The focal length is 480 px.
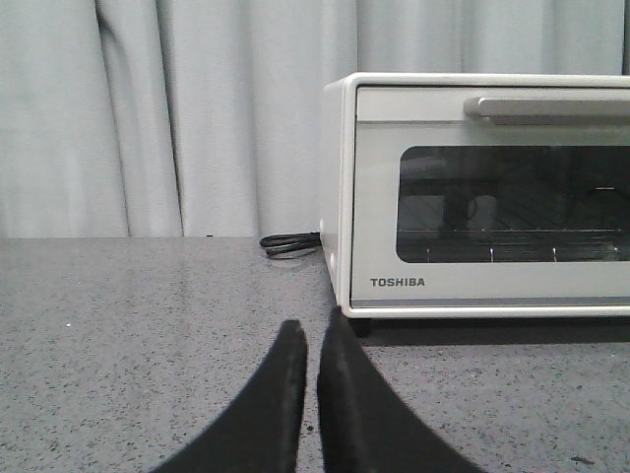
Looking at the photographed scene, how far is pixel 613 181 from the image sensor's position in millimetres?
353

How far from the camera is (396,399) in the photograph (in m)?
0.080

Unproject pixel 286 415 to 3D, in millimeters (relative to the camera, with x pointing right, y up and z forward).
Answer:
(-4, -30, 73)

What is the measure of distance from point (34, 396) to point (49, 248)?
1.154 feet

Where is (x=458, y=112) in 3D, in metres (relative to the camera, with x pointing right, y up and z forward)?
(0.097, 0.070, 0.330)

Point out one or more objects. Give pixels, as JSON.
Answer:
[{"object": "black power cord", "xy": [290, 243]}]

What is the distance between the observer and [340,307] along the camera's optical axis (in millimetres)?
379

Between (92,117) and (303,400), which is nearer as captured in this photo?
(303,400)

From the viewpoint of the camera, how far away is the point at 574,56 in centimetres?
69.5

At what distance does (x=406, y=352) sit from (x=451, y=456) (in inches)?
12.41

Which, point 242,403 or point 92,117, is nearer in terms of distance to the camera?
point 242,403

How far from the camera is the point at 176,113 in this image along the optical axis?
2.128ft

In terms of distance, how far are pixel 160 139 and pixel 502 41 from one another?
1.554ft

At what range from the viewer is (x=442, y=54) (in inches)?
26.38

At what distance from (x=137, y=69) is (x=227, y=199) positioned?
202 mm

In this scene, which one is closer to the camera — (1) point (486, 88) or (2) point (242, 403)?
(2) point (242, 403)

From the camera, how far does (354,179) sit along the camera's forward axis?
0.346m

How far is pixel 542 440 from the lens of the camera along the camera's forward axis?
275 millimetres
